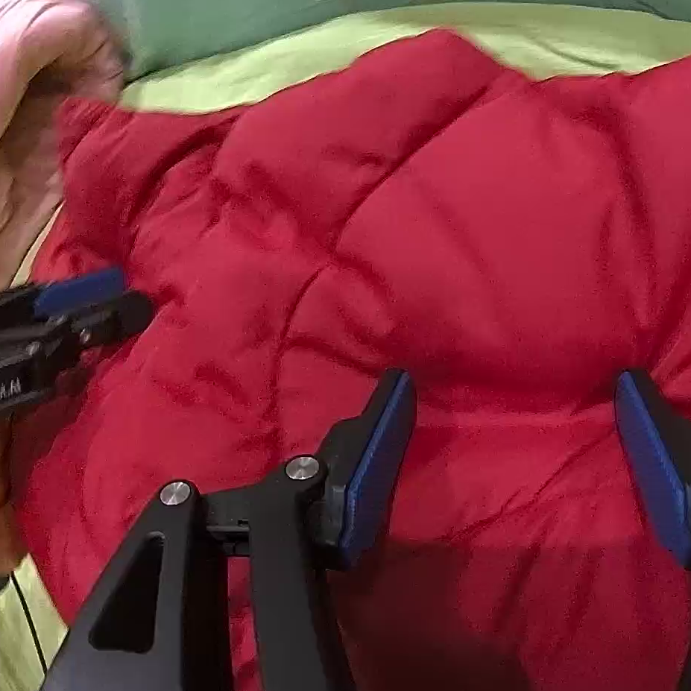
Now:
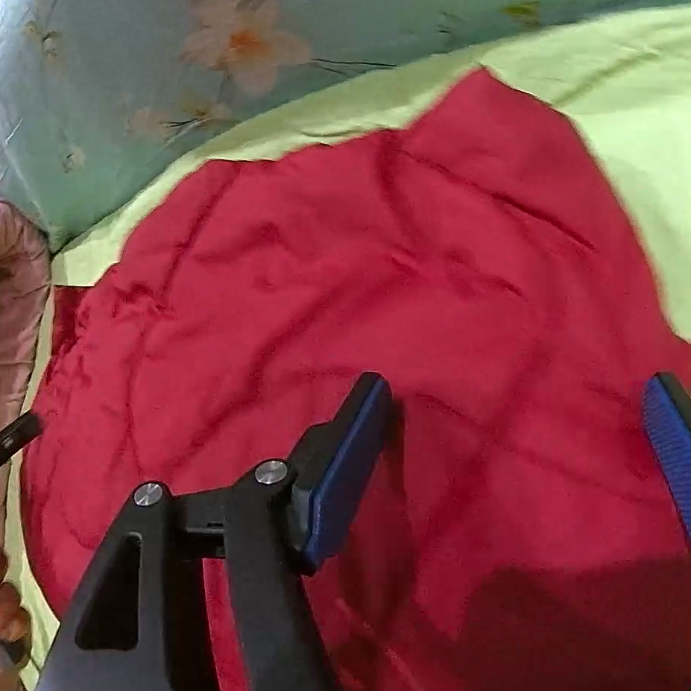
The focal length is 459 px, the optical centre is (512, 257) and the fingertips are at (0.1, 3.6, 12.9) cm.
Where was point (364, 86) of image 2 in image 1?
[628, 23]
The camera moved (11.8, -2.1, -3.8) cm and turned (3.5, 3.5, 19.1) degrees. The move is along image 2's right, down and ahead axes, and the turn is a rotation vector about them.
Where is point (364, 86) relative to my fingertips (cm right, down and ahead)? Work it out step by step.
Match in image 1: (628, 23)
Lens distortion: too large to triangulate
Depth ≈ 30.7 cm
Right of the camera ≈ -10.8 cm
Down from the camera ≈ -12.6 cm
From the fingertips = (right, down, depth) - fingertips = (-10.8, -12.6, 30.7) - (0.1, 3.6, 12.9) = (-10.9, -16.2, 17.8) cm
Would the fingertips close on that exact spot? no
